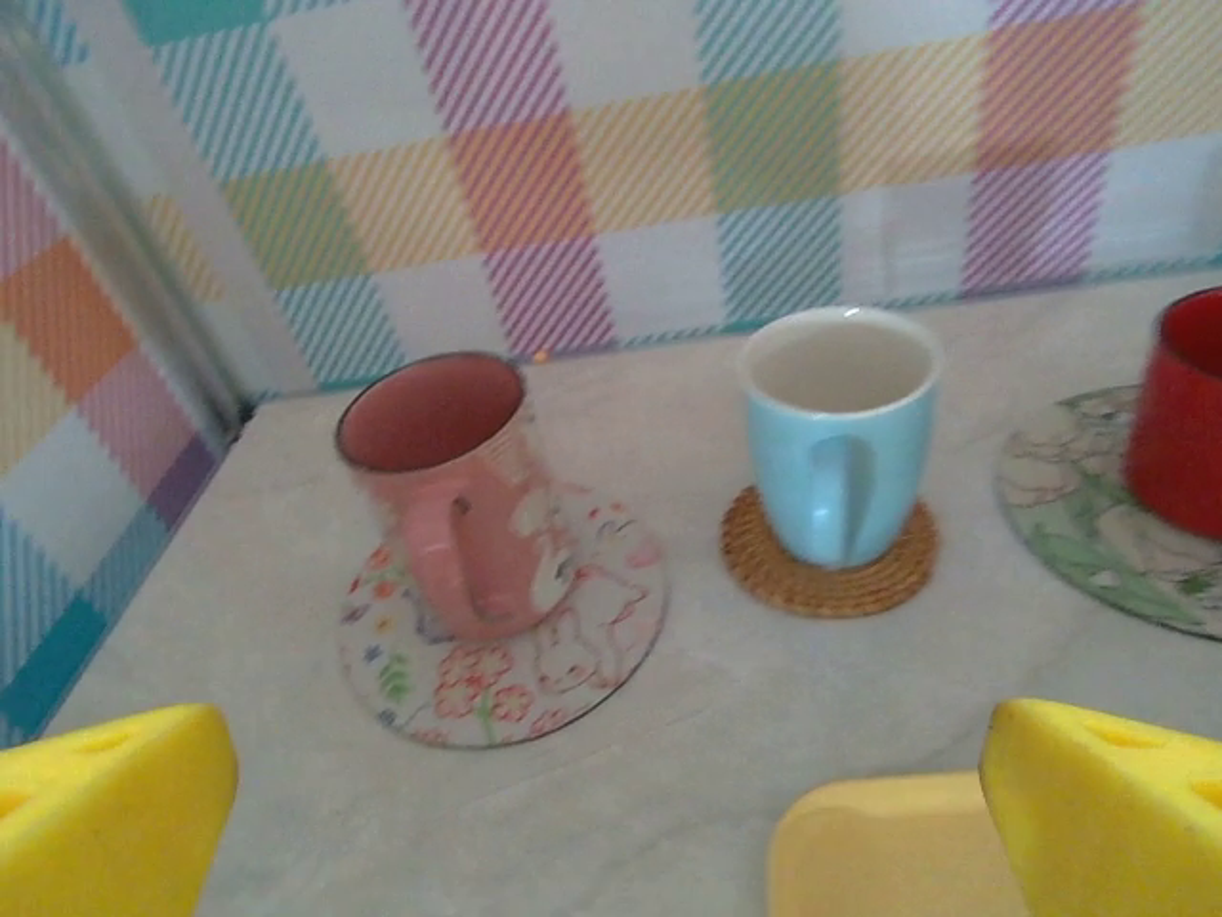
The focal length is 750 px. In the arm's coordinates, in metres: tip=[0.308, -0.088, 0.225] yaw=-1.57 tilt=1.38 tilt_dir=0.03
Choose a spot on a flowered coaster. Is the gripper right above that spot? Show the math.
Flowered coaster: pixel (447, 692)
Spot straight below the gripper: below the picture
Gap right in the picture ≈ -0.106 m
Gap up in the picture ≈ 0.165 m
Picture right, in the arm's axes = (cos(yaw), sin(yaw)) = (cos(-1.57), sin(-1.57)) = (0.001, -1.000)
Picture up, in the arm's axes = (-sin(yaw), cos(yaw)) = (1.000, 0.001)
Move = gap right × picture right + gap up × picture up = -0.106 × (0.001, -1.000) + 0.165 × (1.000, 0.001) = (0.165, 0.106) m
New position = tip + move = (0.308, -0.088) + (0.165, 0.106) = (0.473, 0.018) m
Distance to move = √(0.165² + 0.106²) = 0.196 m
Lined up (within 0.02 m)? 0.196 ≥ 0.02, so no
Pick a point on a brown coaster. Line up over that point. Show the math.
Brown coaster: pixel (808, 591)
Spot straight below the gripper: below the picture
Gap right in the picture ≈ 0.070 m
Gap up in the picture ≈ 0.194 m
Picture right, in the arm's axes = (cos(yaw), sin(yaw)) = (cos(-1.57), sin(-1.57)) = (0.001, -1.000)
Picture up, in the arm's axes = (-sin(yaw), cos(yaw)) = (1.000, 0.001)
Move = gap right × picture right + gap up × picture up = 0.070 × (0.001, -1.000) + 0.194 × (1.000, 0.001) = (0.194, -0.070) m
New position = tip + move = (0.308, -0.088) + (0.194, -0.070) = (0.502, -0.158) m
Distance to move = √(0.194² + (-0.070)²) = 0.206 m
Lined up already (within 0.02 m)? 0.206 ≥ 0.02, so no
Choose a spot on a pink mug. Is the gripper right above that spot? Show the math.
Pink mug: pixel (440, 440)
Spot straight below the gripper: below the picture
Gap right in the picture ≈ -0.093 m
Gap up in the picture ≈ 0.235 m
Picture right, in the arm's axes = (cos(yaw), sin(yaw)) = (cos(-1.57), sin(-1.57)) = (0.001, -1.000)
Picture up, in the arm's axes = (-sin(yaw), cos(yaw)) = (1.000, 0.001)
Move = gap right × picture right + gap up × picture up = -0.093 × (0.001, -1.000) + 0.235 × (1.000, 0.001) = (0.235, 0.093) m
New position = tip + move = (0.308, -0.088) + (0.235, 0.093) = (0.543, 0.005) m
Distance to move = √(0.235² + 0.093²) = 0.253 m
Lined up (within 0.02 m)? 0.253 ≥ 0.02, so no
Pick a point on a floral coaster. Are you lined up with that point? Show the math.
Floral coaster: pixel (1066, 501)
Spot straight below the gripper: below the picture
Gap right in the picture ≈ 0.206 m
Gap up in the picture ≈ 0.230 m
Picture right, in the arm's axes = (cos(yaw), sin(yaw)) = (cos(-1.57), sin(-1.57)) = (0.001, -1.000)
Picture up, in the arm's axes = (-sin(yaw), cos(yaw)) = (1.000, 0.001)
Move = gap right × picture right + gap up × picture up = 0.206 × (0.001, -1.000) + 0.230 × (1.000, 0.001) = (0.230, -0.206) m
New position = tip + move = (0.308, -0.088) + (0.230, -0.206) = (0.538, -0.294) m
Distance to move = √(0.230² + (-0.206)²) = 0.309 m
Lined up (within 0.02 m)? 0.309 ≥ 0.02, so no
